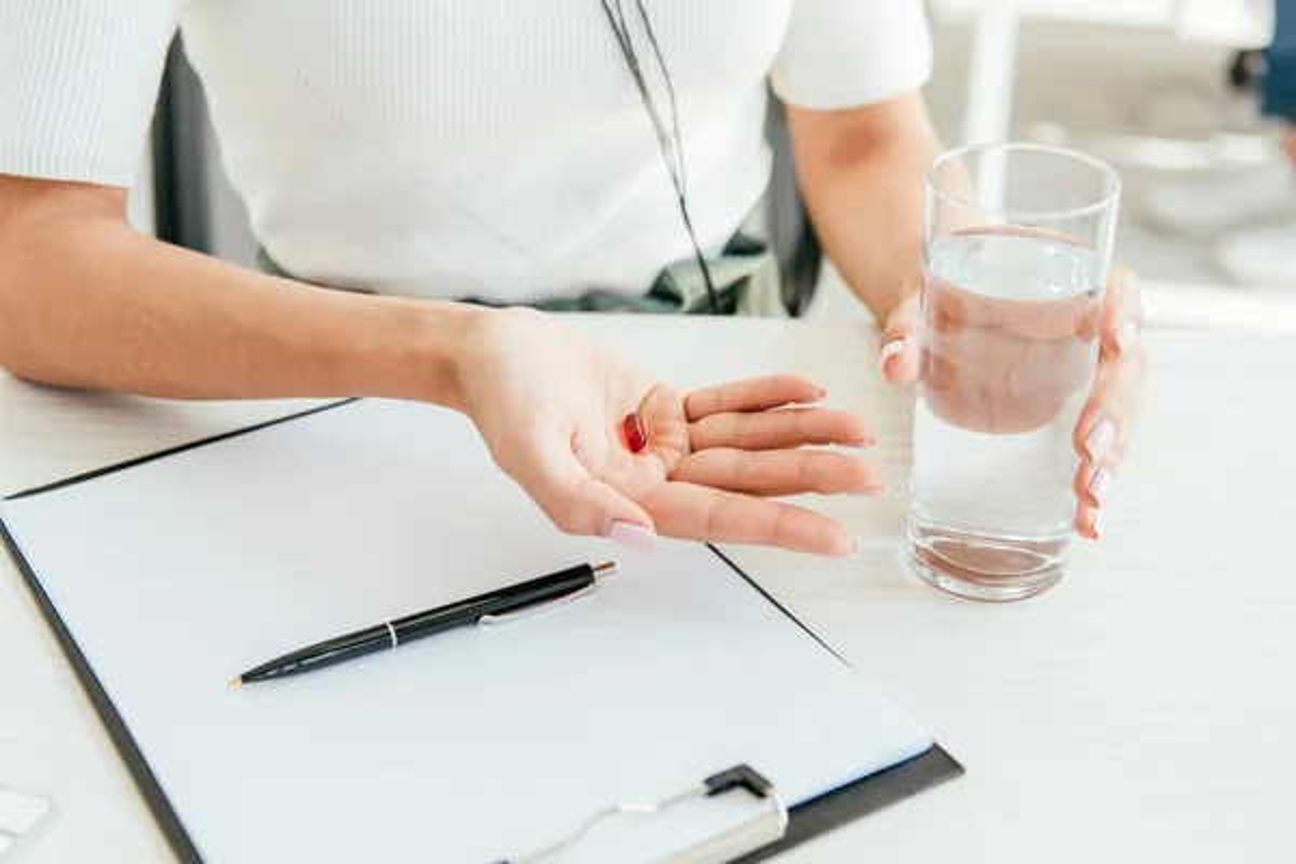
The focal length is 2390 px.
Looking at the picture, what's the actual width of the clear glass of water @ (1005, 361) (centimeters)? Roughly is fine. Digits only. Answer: 6
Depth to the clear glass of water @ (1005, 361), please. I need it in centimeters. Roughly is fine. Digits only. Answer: 78
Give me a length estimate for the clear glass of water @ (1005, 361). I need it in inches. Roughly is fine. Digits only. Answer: 6
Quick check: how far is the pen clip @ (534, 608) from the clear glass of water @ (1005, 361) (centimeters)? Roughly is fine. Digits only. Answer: 17
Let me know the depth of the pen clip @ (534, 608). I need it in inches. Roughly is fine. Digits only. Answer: 31
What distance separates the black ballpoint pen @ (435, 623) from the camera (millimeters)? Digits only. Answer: 766
